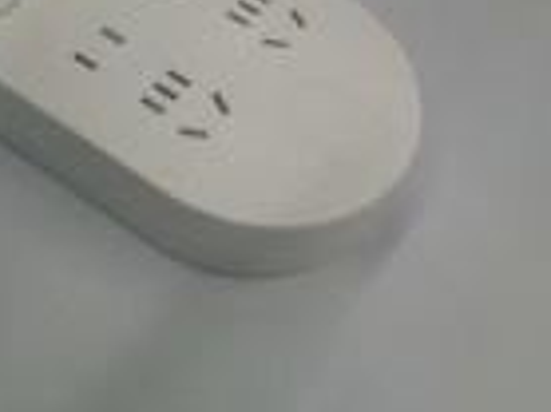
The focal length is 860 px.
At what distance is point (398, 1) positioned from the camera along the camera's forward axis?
1.070ft

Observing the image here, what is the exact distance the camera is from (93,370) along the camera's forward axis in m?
0.232

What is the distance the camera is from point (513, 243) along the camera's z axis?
281 millimetres

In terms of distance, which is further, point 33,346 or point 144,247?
point 144,247

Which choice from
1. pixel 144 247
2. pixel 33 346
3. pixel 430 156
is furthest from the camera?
pixel 430 156

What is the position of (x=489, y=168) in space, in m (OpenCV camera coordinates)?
(0.072, -0.013, 0.295)

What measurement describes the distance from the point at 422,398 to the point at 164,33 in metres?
0.129

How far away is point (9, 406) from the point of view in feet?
0.732

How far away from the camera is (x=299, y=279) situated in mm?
258

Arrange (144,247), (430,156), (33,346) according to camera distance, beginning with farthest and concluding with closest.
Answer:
1. (430,156)
2. (144,247)
3. (33,346)

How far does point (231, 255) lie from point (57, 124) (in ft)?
0.198

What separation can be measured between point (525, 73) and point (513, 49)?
0.012 metres

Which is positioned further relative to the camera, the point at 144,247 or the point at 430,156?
the point at 430,156

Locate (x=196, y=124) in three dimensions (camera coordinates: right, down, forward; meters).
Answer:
(-0.022, -0.023, 0.241)

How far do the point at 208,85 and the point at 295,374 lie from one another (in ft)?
0.280

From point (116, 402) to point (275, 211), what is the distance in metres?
0.065

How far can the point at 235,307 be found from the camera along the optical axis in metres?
0.250

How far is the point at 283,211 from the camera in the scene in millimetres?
232

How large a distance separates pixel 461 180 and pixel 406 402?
81 mm

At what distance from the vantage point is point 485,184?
0.290 meters

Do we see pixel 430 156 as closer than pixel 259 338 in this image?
No

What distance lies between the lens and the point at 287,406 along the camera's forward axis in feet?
0.783

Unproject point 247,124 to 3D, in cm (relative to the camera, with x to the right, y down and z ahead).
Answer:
(-0.8, -2.3, 24.4)
